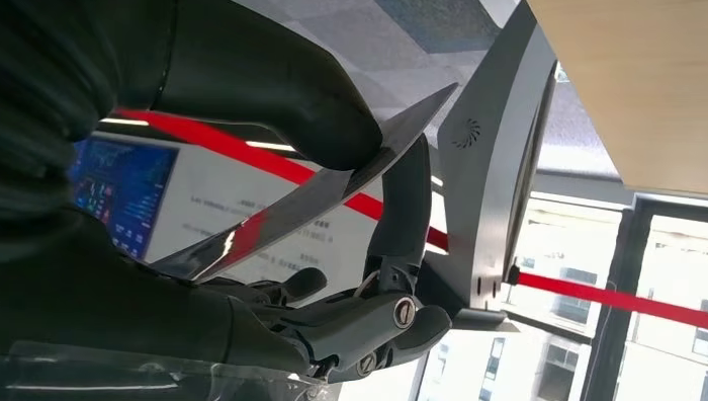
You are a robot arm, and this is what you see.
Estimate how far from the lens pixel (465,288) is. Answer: 112.8 cm
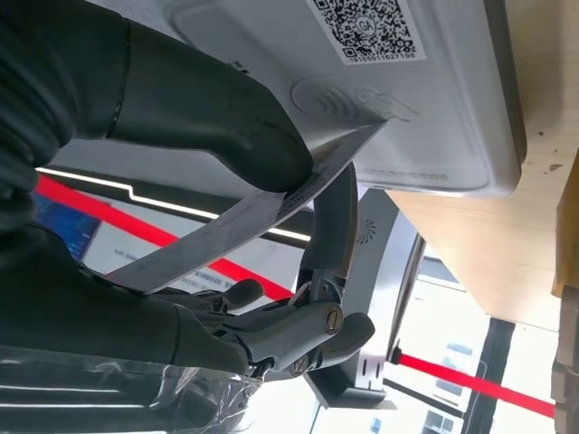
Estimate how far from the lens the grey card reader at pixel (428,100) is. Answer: 10.9 cm
